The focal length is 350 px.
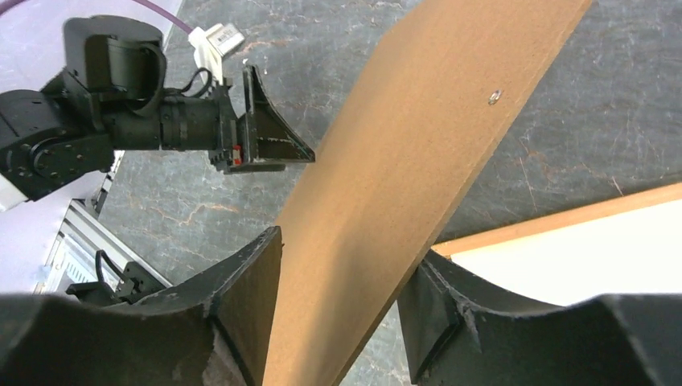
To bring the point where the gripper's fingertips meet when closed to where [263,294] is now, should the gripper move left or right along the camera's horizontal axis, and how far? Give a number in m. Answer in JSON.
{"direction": "left", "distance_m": 0.024}

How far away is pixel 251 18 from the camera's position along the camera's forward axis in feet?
1.803

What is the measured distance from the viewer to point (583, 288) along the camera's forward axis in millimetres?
357

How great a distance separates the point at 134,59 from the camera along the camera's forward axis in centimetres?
28.7

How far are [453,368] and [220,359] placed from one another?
0.164ft

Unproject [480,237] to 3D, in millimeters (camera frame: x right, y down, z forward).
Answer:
(156, 48, 382)

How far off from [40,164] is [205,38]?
0.627 ft

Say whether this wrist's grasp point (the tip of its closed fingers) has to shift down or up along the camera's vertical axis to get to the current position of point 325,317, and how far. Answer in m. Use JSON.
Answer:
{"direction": "down", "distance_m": 0.036}

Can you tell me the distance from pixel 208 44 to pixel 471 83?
1.056ft

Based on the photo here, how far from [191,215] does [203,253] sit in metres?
0.068

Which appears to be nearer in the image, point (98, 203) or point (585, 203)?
point (585, 203)

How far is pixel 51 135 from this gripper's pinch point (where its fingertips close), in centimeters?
25.8

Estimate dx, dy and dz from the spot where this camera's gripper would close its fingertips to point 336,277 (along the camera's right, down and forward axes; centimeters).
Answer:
(0.0, 2.1, 1.1)

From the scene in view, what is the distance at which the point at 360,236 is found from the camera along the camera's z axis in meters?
0.156

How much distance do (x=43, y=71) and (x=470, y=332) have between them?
2.414ft

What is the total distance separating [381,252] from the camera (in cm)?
12.8

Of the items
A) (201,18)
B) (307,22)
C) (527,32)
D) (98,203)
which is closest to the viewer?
(527,32)

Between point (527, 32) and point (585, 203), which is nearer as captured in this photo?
point (527, 32)

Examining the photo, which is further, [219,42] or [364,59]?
[364,59]

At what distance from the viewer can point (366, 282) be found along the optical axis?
0.128 metres

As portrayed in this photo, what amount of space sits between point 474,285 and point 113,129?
13.52 inches

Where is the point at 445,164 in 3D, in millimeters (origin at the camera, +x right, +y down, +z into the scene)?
(35, -10, 114)

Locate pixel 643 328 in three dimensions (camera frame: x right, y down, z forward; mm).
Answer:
(28, 12, 32)

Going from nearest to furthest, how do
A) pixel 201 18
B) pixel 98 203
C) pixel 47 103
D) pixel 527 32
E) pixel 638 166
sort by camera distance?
pixel 527 32
pixel 47 103
pixel 638 166
pixel 201 18
pixel 98 203

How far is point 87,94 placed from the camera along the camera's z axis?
28.3cm

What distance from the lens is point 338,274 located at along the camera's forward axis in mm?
159

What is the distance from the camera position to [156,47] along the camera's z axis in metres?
0.295
